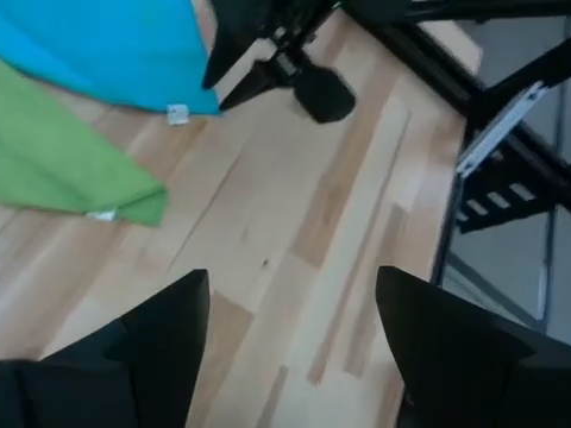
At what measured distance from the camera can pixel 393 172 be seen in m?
0.51

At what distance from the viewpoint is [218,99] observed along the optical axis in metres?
0.40

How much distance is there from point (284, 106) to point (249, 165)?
0.10 m

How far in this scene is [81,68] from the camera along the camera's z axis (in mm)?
330

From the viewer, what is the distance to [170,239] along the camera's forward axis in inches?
13.07

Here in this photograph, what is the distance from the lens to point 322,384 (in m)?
0.36

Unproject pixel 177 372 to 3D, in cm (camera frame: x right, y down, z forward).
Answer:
(-2.2, 3.2, 7.5)

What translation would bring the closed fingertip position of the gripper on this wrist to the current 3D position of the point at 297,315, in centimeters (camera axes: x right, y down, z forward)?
(1.0, 7.8, 26.4)

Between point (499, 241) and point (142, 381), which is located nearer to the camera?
point (142, 381)

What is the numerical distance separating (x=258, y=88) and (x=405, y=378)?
287 mm

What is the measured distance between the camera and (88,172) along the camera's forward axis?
11.96 inches

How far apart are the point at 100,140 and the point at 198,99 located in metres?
0.11

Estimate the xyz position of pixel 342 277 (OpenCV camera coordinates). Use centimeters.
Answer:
(5.9, 6.8, 41.5)

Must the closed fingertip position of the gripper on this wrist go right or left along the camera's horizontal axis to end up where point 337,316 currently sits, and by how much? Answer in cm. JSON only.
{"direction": "right", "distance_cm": 5.0}

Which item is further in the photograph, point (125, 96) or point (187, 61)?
point (187, 61)

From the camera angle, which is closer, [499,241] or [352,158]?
[352,158]

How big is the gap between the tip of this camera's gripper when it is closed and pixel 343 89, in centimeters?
23.2

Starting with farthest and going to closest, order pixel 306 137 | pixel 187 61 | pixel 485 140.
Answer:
pixel 485 140
pixel 306 137
pixel 187 61

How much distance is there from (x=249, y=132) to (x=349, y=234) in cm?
15.8

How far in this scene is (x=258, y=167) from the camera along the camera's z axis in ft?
1.32

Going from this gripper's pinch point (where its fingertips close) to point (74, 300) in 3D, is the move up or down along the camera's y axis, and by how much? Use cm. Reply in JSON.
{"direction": "down", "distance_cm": 4.5}

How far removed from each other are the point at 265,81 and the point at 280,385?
265mm

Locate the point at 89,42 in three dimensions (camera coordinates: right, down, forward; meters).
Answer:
(-0.182, -0.160, 0.345)

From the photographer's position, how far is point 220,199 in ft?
1.21

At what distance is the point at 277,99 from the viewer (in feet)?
1.46

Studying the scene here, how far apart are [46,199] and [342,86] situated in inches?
9.66

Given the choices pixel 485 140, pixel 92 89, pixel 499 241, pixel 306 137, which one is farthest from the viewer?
pixel 499 241
